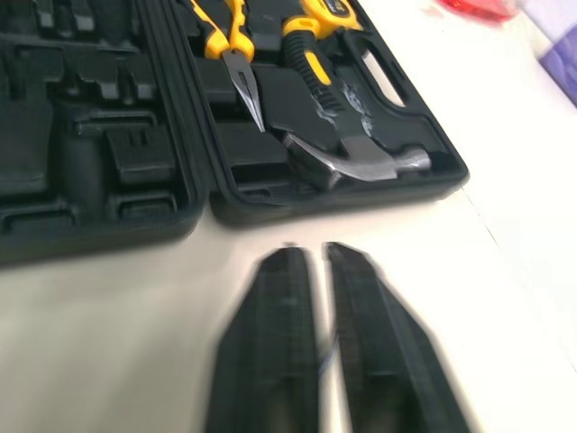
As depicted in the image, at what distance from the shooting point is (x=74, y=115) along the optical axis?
0.190 meters

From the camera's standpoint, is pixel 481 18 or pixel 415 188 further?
pixel 481 18

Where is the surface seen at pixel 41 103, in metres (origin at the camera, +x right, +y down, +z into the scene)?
(-0.124, -0.056, 0.178)

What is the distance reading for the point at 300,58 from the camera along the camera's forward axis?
26.1cm

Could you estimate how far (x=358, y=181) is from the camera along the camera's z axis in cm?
21.9

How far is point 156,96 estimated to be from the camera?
207 mm

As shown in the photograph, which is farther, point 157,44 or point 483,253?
point 483,253

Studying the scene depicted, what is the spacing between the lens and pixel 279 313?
6.5 centimetres

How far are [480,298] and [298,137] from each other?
0.522ft

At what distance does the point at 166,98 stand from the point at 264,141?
6.0 cm

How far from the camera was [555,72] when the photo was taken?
0.478 m

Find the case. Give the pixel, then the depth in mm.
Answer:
[109,135], 181 mm

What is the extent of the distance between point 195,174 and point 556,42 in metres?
0.550

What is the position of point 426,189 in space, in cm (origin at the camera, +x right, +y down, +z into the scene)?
(9.3, -1.7, 23.7)

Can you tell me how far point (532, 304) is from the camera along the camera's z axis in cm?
24.7

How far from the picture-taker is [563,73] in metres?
0.471

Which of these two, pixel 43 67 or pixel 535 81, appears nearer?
pixel 43 67

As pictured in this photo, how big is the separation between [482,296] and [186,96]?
227 millimetres
